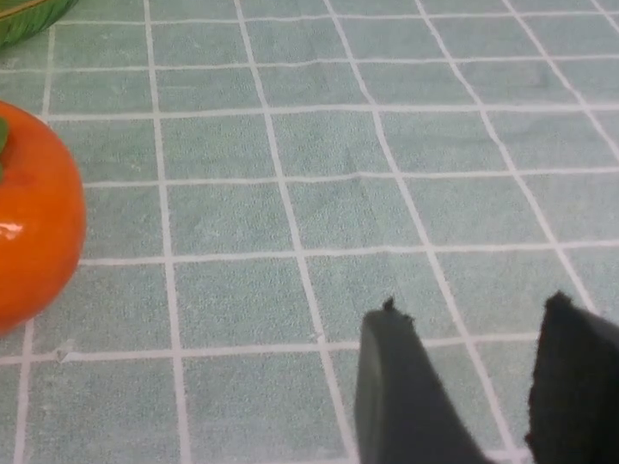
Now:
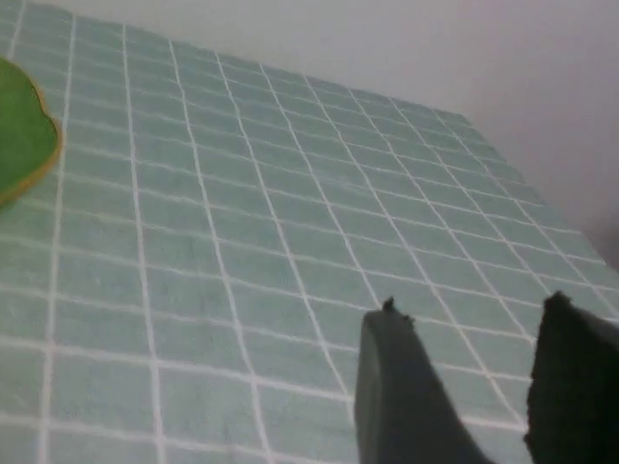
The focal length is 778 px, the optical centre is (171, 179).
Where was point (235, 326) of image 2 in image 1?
[350, 61]
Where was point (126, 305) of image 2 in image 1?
[230, 63]
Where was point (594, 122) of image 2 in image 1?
out of view
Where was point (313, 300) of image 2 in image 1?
[436, 18]
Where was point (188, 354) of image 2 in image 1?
[302, 98]
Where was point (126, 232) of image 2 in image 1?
out of view
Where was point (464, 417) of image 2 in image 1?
out of view
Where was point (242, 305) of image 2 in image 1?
[354, 39]
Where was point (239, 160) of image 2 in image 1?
out of view
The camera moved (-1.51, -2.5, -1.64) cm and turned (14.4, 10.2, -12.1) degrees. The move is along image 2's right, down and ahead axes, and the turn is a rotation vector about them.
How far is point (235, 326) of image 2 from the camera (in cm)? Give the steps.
In image 1: (350, 61)
Lens distortion: small
Corrected for the turn = (350, 61) rotated by (-14.4, -10.2, 12.1) degrees = (208, 282)
Parallax in y = 282 - 326 = -44 px
Pixels from centre = 282 - 179 = 103 px
Depth = (focal length · move down - pixels from centre · move ahead) / parallax = (778 · (-2.5) - 103 · (-1.64)) / (-44) = (-1945 - (-168.92)) / (-44) = -1776.08 / (-44) = 40.4 cm
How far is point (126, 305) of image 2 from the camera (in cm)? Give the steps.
In image 1: (230, 63)
Lens distortion: small
Corrected for the turn = (230, 63) rotated by (-14.4, -10.2, 12.1) degrees = (94, 259)
Parallax in y = 259 - 305 = -46 px
Pixels from centre = 259 - 179 = 80 px
Depth = (focal length · move down - pixels from centre · move ahead) / parallax = (778 · (-2.5) - 80 · (-1.64)) / (-46) = (-1945 - (-131.2)) / (-46) = -1813.8 / (-46) = 39.4 cm
